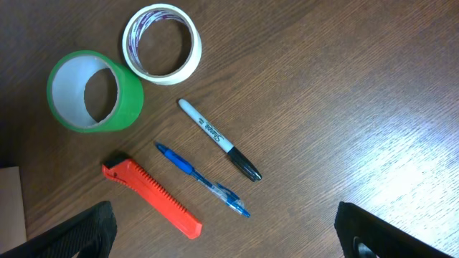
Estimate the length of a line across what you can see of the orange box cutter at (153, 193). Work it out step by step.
True size ≈ 14.4 cm
Endpoints: (108, 160), (201, 228)
Size in the image = √((201 - 108)² + (228 - 160)²) = 115 px
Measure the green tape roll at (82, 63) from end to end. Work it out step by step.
True size ≈ 8.6 cm
Endpoints: (95, 51), (95, 131)
Size in the image = 131 - 51 = 80 px
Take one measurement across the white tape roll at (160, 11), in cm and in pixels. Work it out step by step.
True size ≈ 9.2 cm
Endpoints: (127, 26), (198, 61)
Size in the image = √((198 - 127)² + (61 - 26)²) = 79 px
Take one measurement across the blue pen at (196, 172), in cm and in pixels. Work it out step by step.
True size ≈ 14.3 cm
Endpoints: (157, 142), (249, 213)
Size in the image = √((249 - 157)² + (213 - 142)²) = 116 px
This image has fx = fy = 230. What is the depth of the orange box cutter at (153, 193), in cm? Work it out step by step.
Depth = focal length × true size / size in the image = 230 × 14.4 / 115 = 28.8 cm
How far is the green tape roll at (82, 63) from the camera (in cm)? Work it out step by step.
Depth = focal length × true size / size in the image = 230 × 8.6 / 80 = 24.7 cm
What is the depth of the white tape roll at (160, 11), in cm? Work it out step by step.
Depth = focal length × true size / size in the image = 230 × 9.2 / 79 = 26.8 cm
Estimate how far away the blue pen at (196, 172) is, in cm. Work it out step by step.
Depth = focal length × true size / size in the image = 230 × 14.3 / 116 = 28.4 cm
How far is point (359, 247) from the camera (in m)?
0.08
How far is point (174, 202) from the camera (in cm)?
28.6
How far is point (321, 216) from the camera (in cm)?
27.9
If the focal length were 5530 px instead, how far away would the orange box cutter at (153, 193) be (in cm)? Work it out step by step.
Depth = focal length × true size / size in the image = 5530 × 14.4 / 115 = 692.5 cm
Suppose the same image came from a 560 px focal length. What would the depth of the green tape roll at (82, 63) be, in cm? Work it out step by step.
Depth = focal length × true size / size in the image = 560 × 8.6 / 80 = 60.2 cm
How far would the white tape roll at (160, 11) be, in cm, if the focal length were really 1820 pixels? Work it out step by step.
Depth = focal length × true size / size in the image = 1820 × 9.2 / 79 = 211.9 cm
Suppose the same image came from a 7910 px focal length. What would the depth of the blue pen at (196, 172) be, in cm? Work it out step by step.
Depth = focal length × true size / size in the image = 7910 × 14.3 / 116 = 975.1 cm
